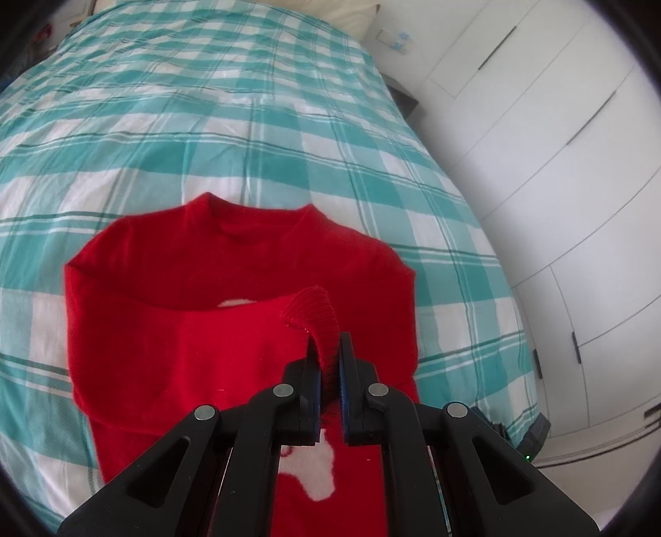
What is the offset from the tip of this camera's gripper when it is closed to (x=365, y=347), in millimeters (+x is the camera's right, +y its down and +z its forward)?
(43, 46, 139)

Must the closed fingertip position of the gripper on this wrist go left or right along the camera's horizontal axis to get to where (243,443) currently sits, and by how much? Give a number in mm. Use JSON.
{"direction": "left", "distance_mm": 20}

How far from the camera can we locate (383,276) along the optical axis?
0.32 m

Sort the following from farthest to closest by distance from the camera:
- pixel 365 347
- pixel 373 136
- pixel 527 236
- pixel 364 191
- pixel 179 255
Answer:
1. pixel 527 236
2. pixel 373 136
3. pixel 364 191
4. pixel 365 347
5. pixel 179 255

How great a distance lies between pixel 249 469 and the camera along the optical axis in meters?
0.04

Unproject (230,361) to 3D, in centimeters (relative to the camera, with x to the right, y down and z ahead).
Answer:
(-6.8, 6.2, 16.5)

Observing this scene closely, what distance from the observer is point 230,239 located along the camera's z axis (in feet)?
0.86

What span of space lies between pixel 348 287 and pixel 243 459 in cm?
25.3

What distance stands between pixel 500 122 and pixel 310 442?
61.09 inches

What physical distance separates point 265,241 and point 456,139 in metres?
1.50

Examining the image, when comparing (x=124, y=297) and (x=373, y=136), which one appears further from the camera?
(x=373, y=136)

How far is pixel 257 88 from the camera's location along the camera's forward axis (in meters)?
0.48

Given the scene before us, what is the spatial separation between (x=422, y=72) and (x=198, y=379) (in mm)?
2094

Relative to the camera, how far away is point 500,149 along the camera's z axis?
0.98m

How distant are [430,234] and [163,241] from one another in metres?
0.40

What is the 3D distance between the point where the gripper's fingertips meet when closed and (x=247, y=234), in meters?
0.18

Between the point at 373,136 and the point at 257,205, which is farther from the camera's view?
the point at 373,136

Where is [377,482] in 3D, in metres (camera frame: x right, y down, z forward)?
(0.053, 0.216, 0.196)

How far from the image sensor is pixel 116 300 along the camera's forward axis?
0.562 ft

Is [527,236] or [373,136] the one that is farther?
[527,236]

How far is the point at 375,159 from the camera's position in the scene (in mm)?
470

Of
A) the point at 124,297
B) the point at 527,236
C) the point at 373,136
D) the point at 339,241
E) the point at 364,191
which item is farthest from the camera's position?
the point at 527,236

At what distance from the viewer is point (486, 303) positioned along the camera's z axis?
0.40 metres

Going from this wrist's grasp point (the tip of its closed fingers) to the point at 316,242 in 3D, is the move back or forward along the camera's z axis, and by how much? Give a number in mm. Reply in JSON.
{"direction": "forward", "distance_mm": 162}

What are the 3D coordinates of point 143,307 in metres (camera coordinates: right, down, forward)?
(-0.164, 0.030, 0.185)

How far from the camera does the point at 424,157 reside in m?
0.60

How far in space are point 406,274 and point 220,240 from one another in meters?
0.24
